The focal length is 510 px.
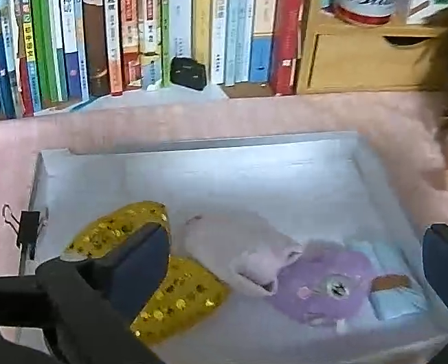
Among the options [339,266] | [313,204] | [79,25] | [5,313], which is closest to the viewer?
[5,313]

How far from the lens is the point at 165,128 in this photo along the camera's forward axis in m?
0.524

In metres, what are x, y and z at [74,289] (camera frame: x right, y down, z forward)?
(-0.028, 0.020, 0.091)

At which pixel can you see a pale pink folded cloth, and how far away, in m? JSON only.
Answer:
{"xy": [244, 249], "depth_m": 0.353}

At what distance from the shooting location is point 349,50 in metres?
0.550

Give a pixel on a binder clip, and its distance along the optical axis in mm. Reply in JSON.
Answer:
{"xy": [28, 228], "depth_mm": 371}

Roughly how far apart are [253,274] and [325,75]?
300mm

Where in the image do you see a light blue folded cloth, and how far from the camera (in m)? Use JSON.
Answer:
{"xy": [392, 281], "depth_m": 0.375}

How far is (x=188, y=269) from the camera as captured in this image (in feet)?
1.156

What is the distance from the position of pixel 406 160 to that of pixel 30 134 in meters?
0.386

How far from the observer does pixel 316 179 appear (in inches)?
18.49

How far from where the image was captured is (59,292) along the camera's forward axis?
90 mm

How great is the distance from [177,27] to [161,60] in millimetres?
41

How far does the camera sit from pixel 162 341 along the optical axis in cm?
33.6

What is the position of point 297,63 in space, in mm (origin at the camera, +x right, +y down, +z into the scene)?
(82, -133, 559)

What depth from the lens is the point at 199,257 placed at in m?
0.357

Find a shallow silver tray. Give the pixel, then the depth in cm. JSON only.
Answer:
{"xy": [232, 155], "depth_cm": 46.7}

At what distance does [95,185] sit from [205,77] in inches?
8.24

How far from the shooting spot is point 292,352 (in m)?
0.335

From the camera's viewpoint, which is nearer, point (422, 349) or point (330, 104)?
point (422, 349)

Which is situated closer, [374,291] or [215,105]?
[374,291]

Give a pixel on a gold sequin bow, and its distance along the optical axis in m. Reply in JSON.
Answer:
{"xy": [179, 297], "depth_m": 0.340}

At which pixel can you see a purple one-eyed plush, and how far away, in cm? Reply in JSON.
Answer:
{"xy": [324, 281], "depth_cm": 34.6}
